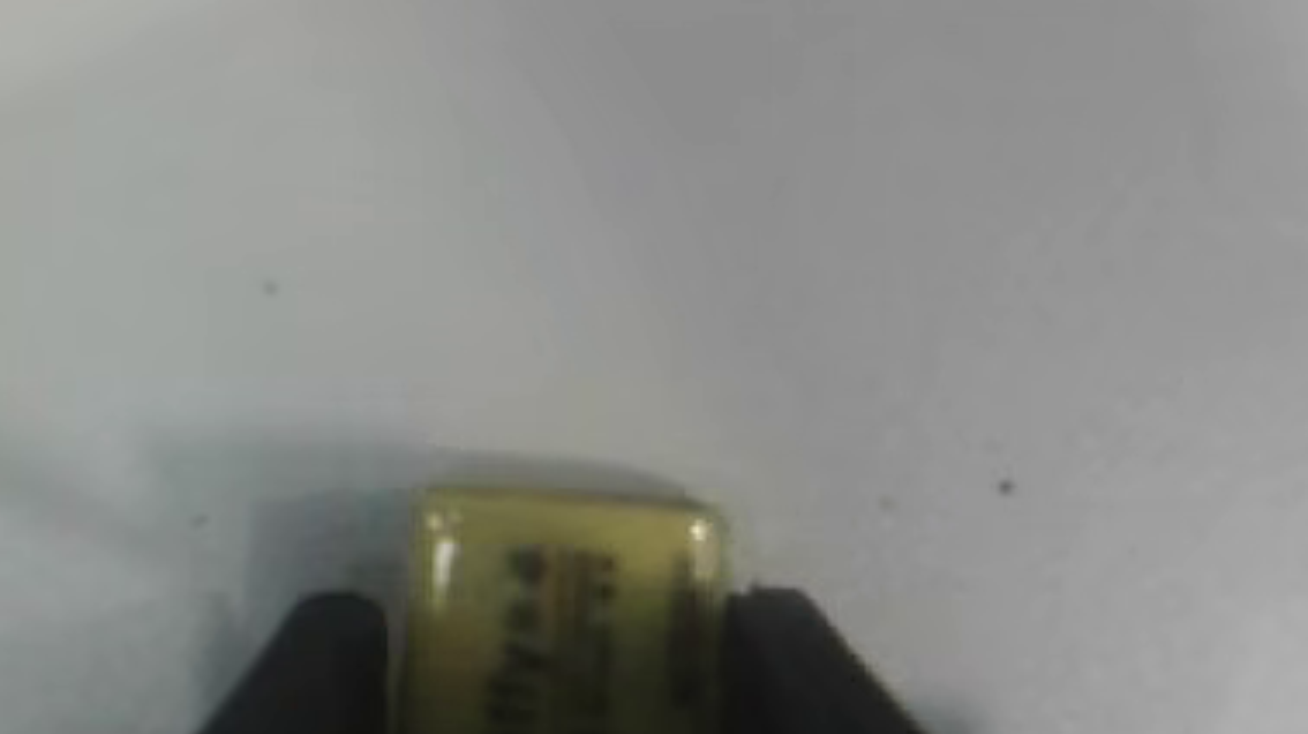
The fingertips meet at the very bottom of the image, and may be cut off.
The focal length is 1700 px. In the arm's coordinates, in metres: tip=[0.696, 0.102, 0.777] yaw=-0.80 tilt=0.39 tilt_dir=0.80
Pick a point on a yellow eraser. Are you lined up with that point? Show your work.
Yellow eraser: pixel (562, 642)
Going straight down, the gripper lands at: (554, 714)
Error right in the image ≈ 0.001 m
Error up in the image ≈ 0.006 m
Image right, in the arm's axes = (cos(yaw), sin(yaw)) = (cos(-0.80), sin(-0.80)) = (0.697, -0.717)
Image up, in the arm's axes = (-sin(yaw), cos(yaw)) = (0.717, 0.697)
Move = error right × image right + error up × image up = 0.001 × (0.697, -0.717) + 0.006 × (0.717, 0.697) = (0.005, 0.003) m
Target = tip + move = (0.696, 0.102) + (0.005, 0.003) = (0.701, 0.105) m
Distance to move = √(0.005² + 0.003²) = 0.006 m
Lined up (within 0.02 m)? 0.006 < 0.02, so yes
